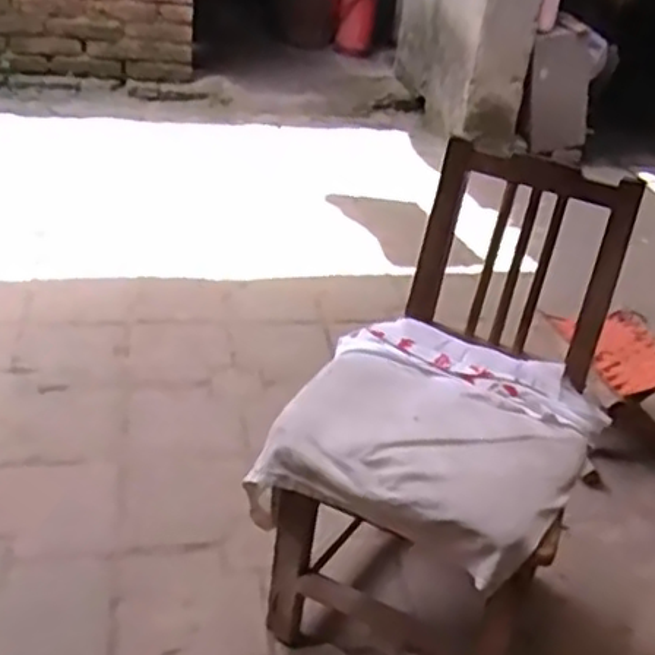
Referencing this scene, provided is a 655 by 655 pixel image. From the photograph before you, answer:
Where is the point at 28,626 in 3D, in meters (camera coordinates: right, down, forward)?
(-0.389, 0.390, 1.113)

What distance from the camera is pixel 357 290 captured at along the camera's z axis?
2.071 m

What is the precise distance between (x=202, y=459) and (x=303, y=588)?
44.5 cm

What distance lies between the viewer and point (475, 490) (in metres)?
0.917

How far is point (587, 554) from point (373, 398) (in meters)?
0.563

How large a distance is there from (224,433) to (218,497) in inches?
6.56

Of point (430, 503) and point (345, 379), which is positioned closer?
point (430, 503)

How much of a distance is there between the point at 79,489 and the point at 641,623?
2.957 ft

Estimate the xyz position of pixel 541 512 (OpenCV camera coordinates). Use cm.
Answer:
(23.3, 20.1, 91.5)

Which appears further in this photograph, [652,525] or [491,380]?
[652,525]

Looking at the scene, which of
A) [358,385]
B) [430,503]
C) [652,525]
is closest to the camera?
[430,503]

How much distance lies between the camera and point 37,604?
1.154 metres

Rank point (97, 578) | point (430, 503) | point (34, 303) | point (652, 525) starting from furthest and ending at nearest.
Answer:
point (34, 303) > point (652, 525) > point (97, 578) > point (430, 503)

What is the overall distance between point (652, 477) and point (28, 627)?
107.6 cm

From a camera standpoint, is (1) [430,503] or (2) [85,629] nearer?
(1) [430,503]

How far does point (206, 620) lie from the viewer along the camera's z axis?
1.138 m

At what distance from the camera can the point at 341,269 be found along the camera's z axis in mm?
2142

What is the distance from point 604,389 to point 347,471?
2.155 ft

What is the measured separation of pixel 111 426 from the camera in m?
1.542

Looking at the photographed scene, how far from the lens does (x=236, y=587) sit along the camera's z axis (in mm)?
1196

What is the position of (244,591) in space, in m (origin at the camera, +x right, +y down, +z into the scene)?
(-0.116, 0.370, 1.190)

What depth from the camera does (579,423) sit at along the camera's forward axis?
1.051 m

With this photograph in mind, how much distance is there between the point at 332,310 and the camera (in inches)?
78.87
